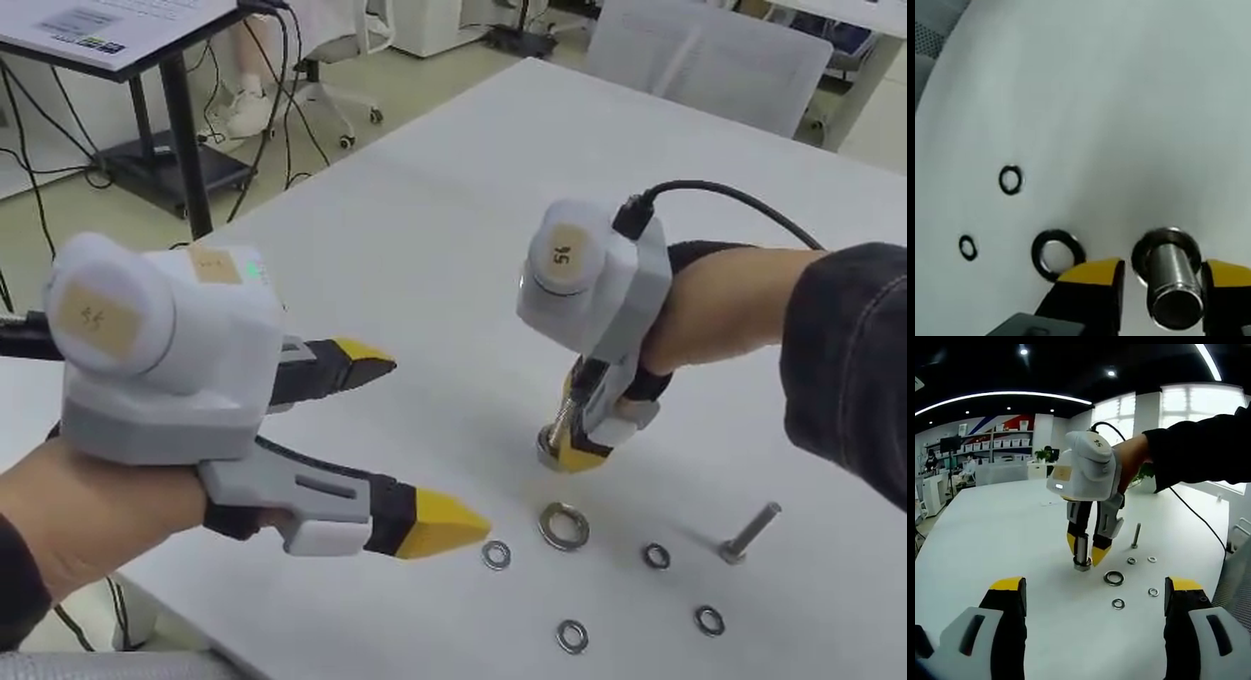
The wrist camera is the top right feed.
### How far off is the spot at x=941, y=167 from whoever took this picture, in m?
0.18 m

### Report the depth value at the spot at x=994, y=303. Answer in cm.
16 cm

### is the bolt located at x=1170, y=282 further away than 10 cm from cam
no

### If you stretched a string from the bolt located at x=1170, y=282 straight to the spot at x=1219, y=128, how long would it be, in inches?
4 in

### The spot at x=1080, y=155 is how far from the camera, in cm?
15 cm

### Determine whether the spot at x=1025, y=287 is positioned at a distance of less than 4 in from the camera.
no

